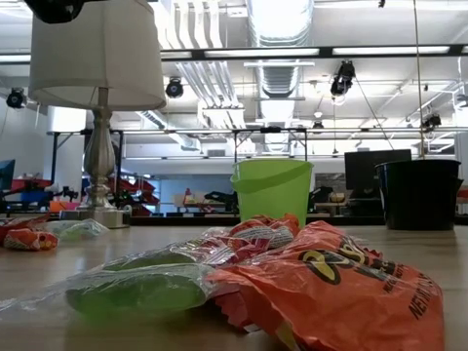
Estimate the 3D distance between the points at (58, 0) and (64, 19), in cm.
3.0
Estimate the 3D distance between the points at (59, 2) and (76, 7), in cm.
1.8
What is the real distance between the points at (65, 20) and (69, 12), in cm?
2.2
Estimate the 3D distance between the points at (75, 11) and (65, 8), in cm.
1.1
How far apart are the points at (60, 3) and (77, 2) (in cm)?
2.0
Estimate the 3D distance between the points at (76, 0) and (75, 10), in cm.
1.8
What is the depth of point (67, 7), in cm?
41.5
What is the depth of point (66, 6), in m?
0.415
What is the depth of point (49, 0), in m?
0.379
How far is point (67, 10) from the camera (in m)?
0.415
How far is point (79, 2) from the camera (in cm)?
42.5
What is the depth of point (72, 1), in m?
0.416
